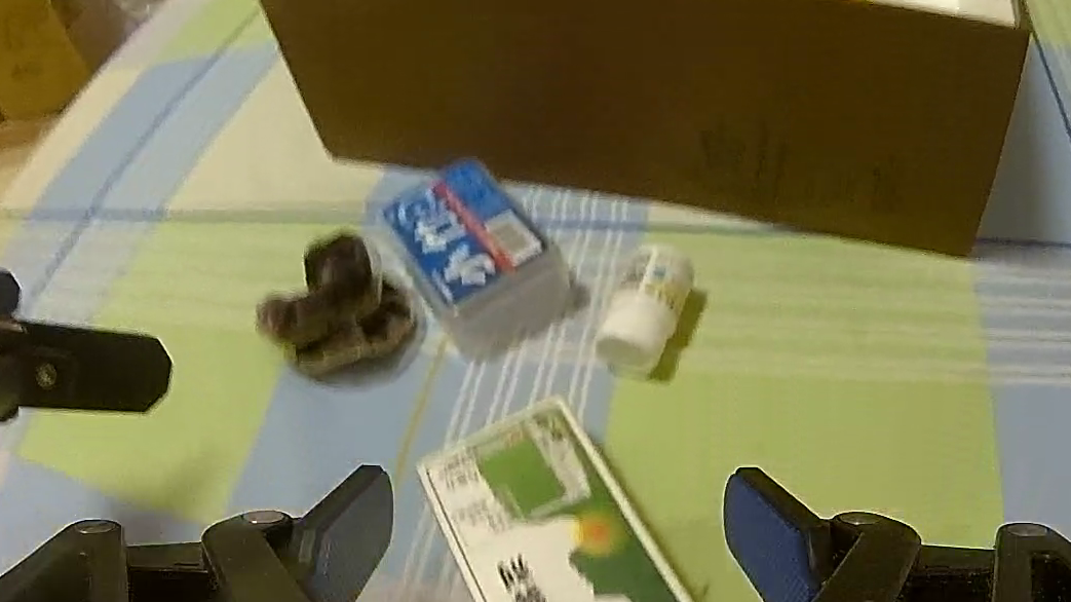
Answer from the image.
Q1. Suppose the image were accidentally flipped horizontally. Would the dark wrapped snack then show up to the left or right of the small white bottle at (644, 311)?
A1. right

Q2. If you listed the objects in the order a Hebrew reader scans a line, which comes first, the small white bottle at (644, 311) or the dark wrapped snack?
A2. the small white bottle

